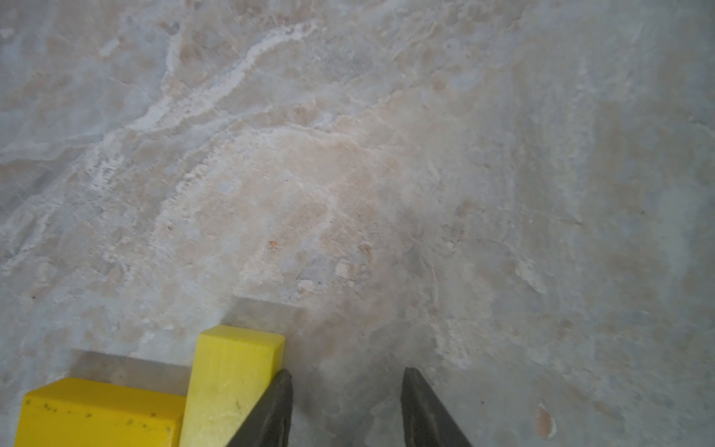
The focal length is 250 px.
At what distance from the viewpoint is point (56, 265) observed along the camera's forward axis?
0.111m

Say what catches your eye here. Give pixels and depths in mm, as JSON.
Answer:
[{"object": "flat lemon-yellow rectangular block", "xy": [232, 371], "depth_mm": 89}, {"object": "deeper yellow flat block", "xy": [101, 409], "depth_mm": 90}, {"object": "marbled tabletop", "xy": [387, 155], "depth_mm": 108}, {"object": "stone-look table", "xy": [349, 155], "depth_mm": 109}]

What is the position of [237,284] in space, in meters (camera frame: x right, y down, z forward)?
(-0.046, 0.019, 0.106)

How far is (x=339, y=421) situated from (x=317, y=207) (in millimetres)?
80

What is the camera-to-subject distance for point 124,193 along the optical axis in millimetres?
113

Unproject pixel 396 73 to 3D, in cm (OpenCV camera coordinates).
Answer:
(2.2, -6.8, 11.2)

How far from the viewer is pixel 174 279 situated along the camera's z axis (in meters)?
0.107

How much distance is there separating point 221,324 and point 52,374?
7.6cm

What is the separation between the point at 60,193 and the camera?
0.376 ft

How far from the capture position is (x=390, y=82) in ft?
0.365

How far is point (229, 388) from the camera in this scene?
8.8 centimetres

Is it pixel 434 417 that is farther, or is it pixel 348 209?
pixel 348 209

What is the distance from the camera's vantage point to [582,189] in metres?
0.102

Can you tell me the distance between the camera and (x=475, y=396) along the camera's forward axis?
3.81 inches

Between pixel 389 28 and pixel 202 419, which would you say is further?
pixel 389 28

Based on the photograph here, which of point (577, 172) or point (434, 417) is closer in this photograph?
point (434, 417)

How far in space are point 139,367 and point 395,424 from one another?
0.352 ft

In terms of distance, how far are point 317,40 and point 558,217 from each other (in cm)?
12.7
